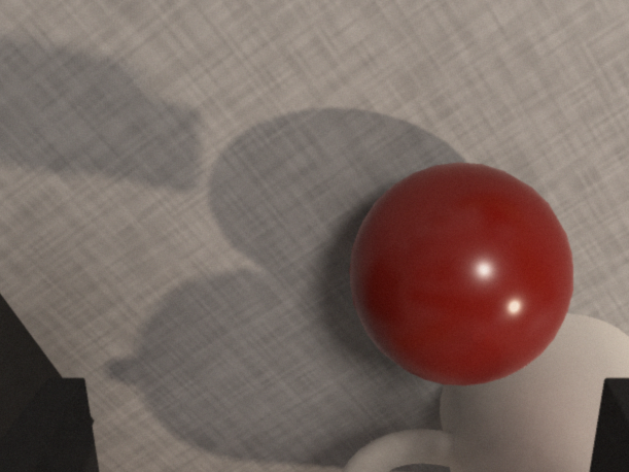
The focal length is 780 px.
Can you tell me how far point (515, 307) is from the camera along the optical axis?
0.173m

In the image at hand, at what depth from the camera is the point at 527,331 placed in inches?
6.97

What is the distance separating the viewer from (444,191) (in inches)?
7.13

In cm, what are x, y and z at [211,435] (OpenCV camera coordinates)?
(-3.4, 6.6, 26.3)

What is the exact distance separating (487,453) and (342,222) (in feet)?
0.247

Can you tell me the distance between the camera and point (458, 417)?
23.1 centimetres

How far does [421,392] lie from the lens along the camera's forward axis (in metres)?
0.253

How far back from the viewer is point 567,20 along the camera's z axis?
0.648ft

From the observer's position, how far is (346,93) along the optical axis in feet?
0.681

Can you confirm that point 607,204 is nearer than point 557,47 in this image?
No

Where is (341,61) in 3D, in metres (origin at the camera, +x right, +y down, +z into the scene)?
(0.007, -0.045, 0.204)

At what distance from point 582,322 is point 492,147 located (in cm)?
6.4

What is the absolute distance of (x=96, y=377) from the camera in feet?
0.827

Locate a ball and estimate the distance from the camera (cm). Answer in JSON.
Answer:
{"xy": [461, 274], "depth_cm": 17.2}

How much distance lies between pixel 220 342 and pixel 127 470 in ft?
0.206

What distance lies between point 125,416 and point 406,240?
0.424 ft
